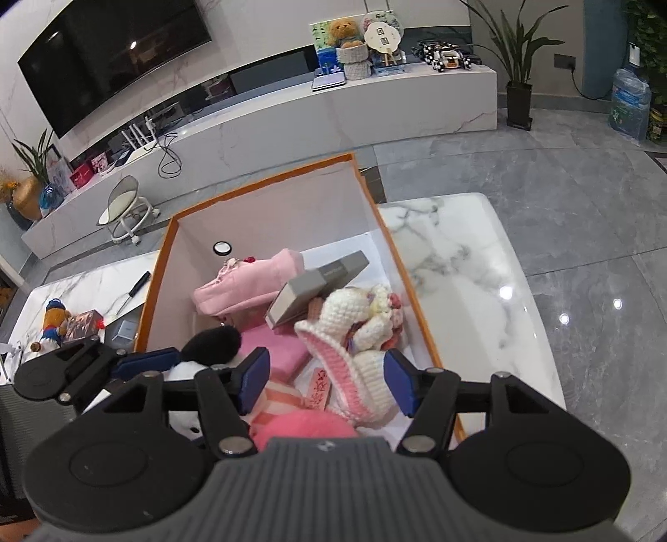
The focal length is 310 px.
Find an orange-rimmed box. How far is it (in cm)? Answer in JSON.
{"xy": [267, 181], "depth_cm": 31.6}
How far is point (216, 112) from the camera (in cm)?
139.2
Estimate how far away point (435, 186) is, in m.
1.05
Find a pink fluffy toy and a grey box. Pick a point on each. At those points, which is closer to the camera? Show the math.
Pink fluffy toy: at (300, 425), depth: about 19.2 cm
Grey box: at (316, 287), depth: about 24.7 cm
Compare the depths: 19.2 < 24.7
Closer: pink fluffy toy
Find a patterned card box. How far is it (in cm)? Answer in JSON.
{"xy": [84, 325], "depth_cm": 40.4}
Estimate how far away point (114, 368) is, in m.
0.18
